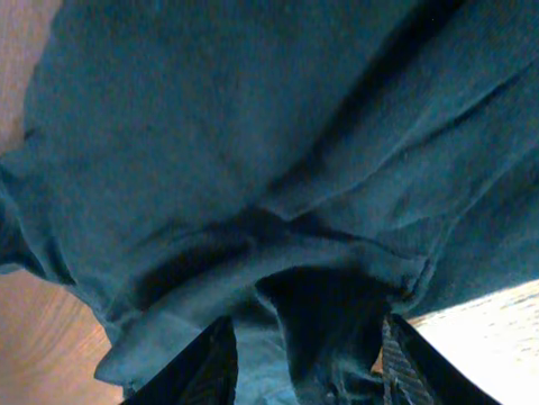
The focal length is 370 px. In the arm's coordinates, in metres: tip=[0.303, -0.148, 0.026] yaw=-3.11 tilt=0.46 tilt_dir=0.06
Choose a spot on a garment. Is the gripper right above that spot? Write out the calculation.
Garment: at (302, 167)
Spot straight below the gripper: (343, 281)
Offset right in the image: about -0.015 m
Offset up in the image: about 0.035 m
Image right, in the arm's axes = (cos(yaw), sin(yaw)) = (cos(-3.11), sin(-3.11)) = (-1.000, -0.032)
Image up, in the arm's axes = (-sin(yaw), cos(yaw)) = (0.032, -1.000)
Move = offset right * image right + offset up * image up = -0.015 * (-1.000, -0.032) + 0.035 * (0.032, -1.000) = (0.016, -0.035) m
Goal = tip + move = (0.303, -0.148) + (0.016, -0.035) = (0.319, -0.183) m
Length of the move = sqrt(0.016^2 + (-0.035)^2) = 0.038 m
Lined up (within 0.02 m)? 0.038 >= 0.02, so no
